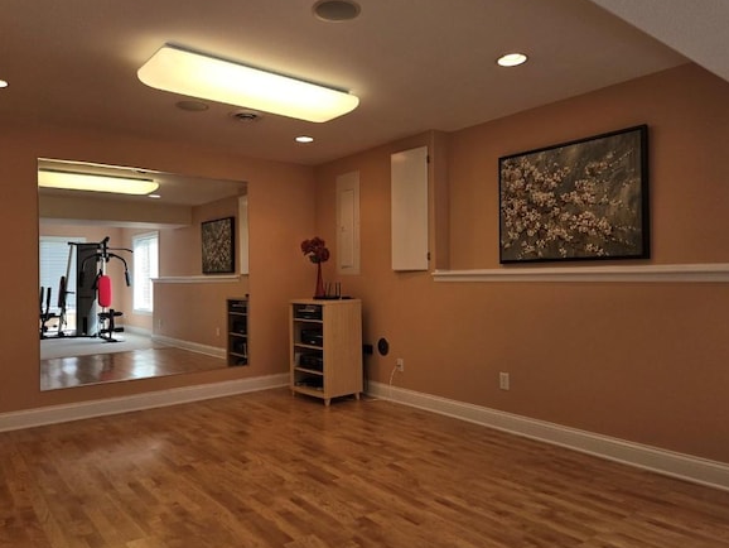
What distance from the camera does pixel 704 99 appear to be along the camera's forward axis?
2838mm

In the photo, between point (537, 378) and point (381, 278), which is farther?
point (381, 278)

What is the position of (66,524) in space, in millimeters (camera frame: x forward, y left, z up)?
(2317, 1356, -1137)

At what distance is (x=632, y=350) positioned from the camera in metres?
3.10

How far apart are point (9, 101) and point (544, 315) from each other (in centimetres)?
388

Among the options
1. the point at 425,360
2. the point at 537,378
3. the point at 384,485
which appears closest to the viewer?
the point at 384,485

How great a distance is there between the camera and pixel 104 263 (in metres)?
4.27

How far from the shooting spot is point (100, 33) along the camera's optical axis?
245cm

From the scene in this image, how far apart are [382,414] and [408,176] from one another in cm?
200

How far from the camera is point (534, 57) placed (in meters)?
2.81

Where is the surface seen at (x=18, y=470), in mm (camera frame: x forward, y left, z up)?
(2969, 2022, -1145)

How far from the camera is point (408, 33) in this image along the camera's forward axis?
2.51 m

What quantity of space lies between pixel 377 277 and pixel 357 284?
1.02 feet

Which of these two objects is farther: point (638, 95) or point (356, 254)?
point (356, 254)

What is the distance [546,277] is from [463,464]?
53.4 inches

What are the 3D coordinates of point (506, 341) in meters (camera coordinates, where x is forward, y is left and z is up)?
(3.79, -1.04, -0.49)

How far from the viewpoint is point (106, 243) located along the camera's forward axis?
4.31m

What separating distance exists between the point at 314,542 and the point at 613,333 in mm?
2147

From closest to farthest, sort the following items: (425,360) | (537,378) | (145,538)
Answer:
(145,538) → (537,378) → (425,360)

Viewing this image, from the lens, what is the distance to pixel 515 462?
10.2 ft

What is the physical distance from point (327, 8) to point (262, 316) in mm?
3411

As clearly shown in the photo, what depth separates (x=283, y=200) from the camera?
17.5 feet

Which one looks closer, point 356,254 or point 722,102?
point 722,102
